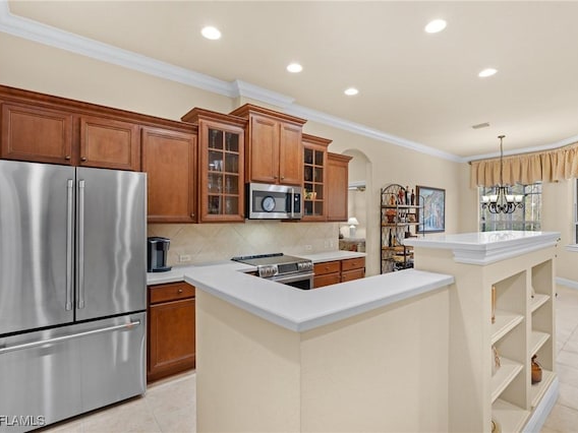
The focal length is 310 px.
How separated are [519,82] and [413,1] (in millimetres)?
2120

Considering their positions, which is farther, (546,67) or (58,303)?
(546,67)

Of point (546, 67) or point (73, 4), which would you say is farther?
point (546, 67)

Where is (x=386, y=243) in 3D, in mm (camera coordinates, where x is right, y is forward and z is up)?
(1778, 5578, -492)

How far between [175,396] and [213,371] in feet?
4.71

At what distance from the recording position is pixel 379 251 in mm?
5413

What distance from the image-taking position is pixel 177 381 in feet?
8.90

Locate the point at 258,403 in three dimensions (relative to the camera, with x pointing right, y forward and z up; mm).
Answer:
(-102, 1070, -643)

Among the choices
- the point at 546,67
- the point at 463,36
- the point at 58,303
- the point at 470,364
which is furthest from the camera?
the point at 546,67

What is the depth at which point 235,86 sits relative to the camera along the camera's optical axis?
3521 mm

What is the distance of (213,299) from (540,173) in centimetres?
744

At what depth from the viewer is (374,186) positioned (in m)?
5.43

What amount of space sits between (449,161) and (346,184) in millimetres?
4165

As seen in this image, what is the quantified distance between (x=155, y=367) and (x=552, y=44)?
14.4 feet

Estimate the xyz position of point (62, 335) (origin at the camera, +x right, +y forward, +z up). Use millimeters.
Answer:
(-1520, 2140, -805)

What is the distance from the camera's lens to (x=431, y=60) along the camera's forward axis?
2944mm

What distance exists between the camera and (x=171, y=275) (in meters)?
2.70

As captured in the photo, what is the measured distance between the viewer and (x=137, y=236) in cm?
242

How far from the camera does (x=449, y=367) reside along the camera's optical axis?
148cm

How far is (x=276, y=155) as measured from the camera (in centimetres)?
353

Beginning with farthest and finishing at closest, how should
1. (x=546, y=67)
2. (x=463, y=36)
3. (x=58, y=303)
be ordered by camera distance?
(x=546, y=67) → (x=463, y=36) → (x=58, y=303)

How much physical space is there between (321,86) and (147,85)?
6.07 feet

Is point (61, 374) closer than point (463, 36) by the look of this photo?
Yes
